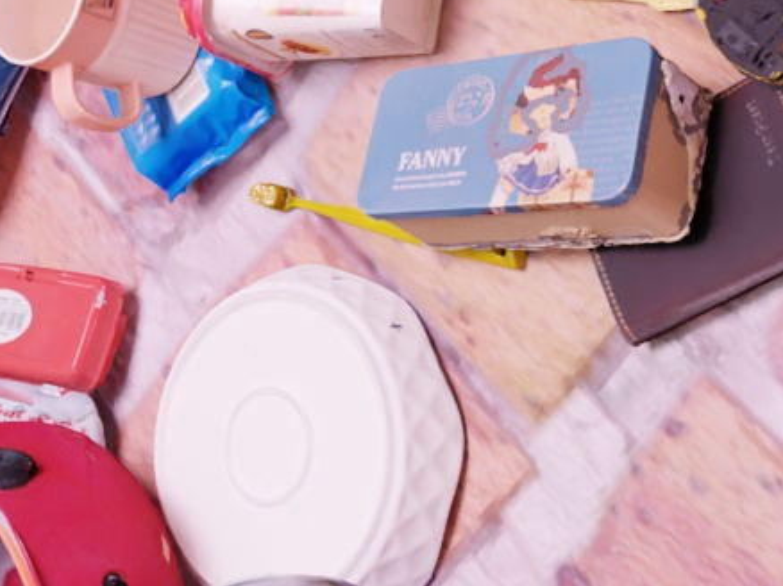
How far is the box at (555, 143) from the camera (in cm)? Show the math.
Edges: (366, 150), (706, 139)
True span across the view ~ 17.1 cm
Span in pixels = sqrt((706 - 366)**2 + (150 - 139)**2) = 340 px
Focal length ~ 1640 px
Distance from the camera = focal length * true span / span in pixels = 1640 * 17.1 / 340 = 82.5 cm
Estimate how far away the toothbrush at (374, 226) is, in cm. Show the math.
Edges: (249, 191), (527, 261)
True span across the view ~ 16.0 cm
Span in pixels = sqrt((527 - 249)**2 + (261 - 191)**2) = 287 px
Distance from the camera = focal length * true span / span in pixels = 1640 * 16.0 / 287 = 91.4 cm
